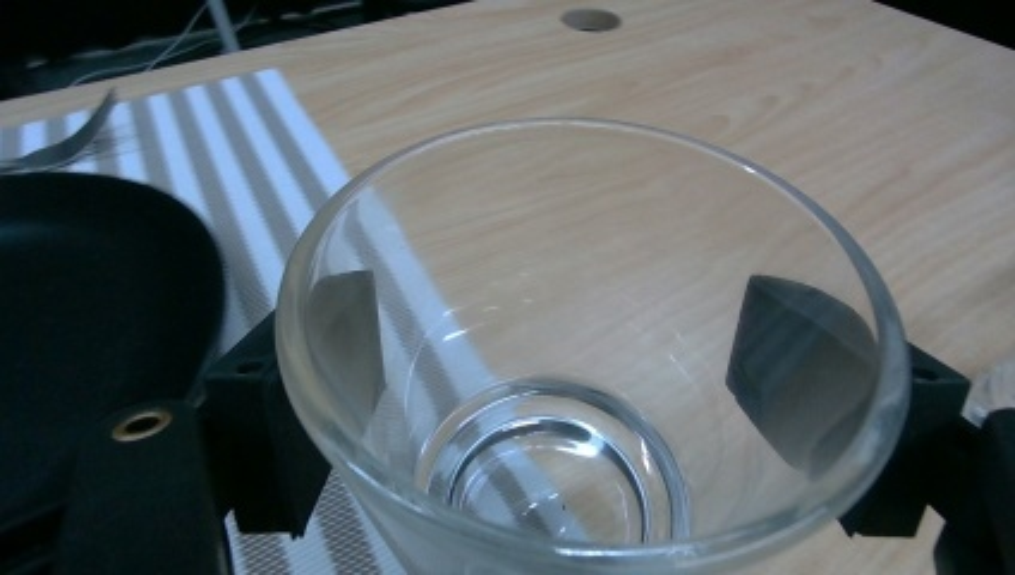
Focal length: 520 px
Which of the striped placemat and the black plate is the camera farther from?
The more distant is the striped placemat.

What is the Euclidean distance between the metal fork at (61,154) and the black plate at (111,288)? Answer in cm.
Around 13.3 cm, point to point.

